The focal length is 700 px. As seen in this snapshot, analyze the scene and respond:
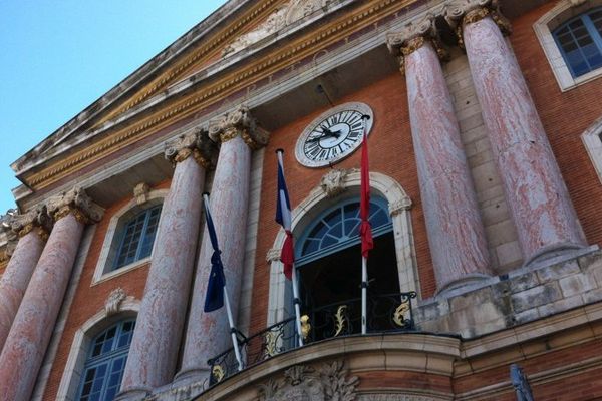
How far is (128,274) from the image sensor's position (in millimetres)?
16266

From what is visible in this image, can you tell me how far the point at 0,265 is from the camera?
22266 millimetres

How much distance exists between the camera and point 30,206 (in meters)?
19.8

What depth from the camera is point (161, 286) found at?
13750 mm

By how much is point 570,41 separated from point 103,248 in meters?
11.9

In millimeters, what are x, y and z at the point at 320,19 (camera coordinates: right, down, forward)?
(463, -4288, 16500)

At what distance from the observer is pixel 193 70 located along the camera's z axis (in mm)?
19672

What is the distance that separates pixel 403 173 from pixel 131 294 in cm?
672

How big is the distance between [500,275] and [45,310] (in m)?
10.6

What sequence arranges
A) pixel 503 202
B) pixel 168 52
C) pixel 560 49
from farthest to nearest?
pixel 168 52
pixel 560 49
pixel 503 202

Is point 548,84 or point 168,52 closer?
point 548,84

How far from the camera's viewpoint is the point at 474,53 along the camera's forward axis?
1327 cm

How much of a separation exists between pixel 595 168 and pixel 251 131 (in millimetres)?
8023

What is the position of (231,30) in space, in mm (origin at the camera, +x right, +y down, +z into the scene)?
(-1948, -4751, 19469)

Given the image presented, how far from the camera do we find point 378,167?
13820mm

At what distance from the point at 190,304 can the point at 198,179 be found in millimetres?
3421

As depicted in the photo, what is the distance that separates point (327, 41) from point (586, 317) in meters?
10.0

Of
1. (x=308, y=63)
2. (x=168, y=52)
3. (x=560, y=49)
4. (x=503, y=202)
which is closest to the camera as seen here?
(x=503, y=202)

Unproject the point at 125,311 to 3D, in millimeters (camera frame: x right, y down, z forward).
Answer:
(-3859, 2444, 15359)

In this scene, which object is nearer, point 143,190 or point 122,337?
point 122,337

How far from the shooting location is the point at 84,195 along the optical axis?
18531 millimetres

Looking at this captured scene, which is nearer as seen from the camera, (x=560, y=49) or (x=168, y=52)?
(x=560, y=49)

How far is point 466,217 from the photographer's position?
10.8 m
